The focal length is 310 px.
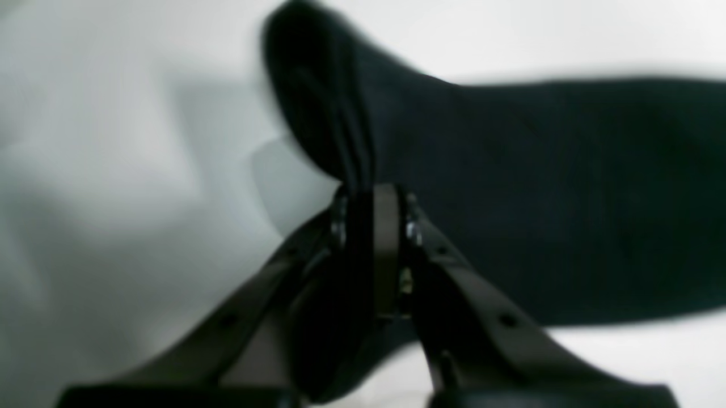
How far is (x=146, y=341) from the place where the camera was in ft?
0.636

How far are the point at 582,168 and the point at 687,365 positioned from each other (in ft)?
0.414

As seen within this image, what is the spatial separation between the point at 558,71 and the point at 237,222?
0.745ft

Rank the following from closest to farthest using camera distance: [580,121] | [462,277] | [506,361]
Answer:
[506,361]
[462,277]
[580,121]

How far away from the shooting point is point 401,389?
0.587 feet

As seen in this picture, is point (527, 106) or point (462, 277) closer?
point (462, 277)

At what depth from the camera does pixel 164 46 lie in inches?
8.92

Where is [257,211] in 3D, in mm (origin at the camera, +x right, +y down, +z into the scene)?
(-73, 3, 202)

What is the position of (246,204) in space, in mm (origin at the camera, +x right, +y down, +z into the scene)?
(-81, -2, 203)

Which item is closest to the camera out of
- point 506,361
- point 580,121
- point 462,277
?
point 506,361

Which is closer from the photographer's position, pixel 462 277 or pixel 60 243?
pixel 462 277

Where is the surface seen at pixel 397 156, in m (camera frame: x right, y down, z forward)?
(0.016, -0.029, 0.174)

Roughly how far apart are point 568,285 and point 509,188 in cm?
6.1

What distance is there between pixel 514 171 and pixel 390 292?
0.398 feet

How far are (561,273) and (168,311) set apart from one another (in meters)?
0.238

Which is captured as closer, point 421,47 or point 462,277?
point 462,277

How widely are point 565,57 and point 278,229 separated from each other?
217mm

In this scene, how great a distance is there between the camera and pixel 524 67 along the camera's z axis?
19.7 centimetres

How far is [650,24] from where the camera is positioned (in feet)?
0.659

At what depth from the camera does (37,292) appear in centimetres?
20.3

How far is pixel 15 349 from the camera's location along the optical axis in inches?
7.78

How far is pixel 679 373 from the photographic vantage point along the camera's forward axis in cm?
17.0

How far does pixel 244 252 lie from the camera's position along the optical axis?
0.652 feet
